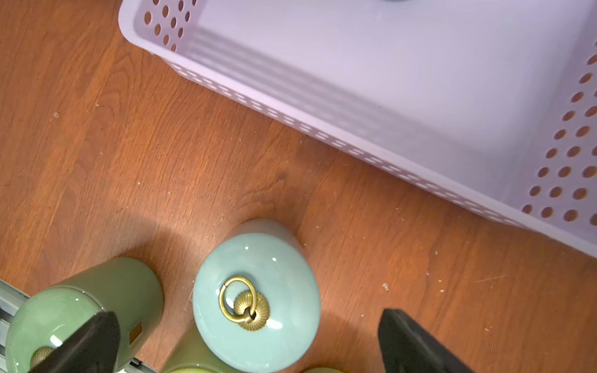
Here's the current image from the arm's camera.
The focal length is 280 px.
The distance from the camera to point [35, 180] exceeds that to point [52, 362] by 167 millimeters.
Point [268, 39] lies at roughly 250 millimeters from the camera.
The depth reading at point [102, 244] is 241 millimeters.
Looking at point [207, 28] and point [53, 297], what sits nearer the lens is point [53, 297].
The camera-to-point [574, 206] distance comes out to 216 millimeters.
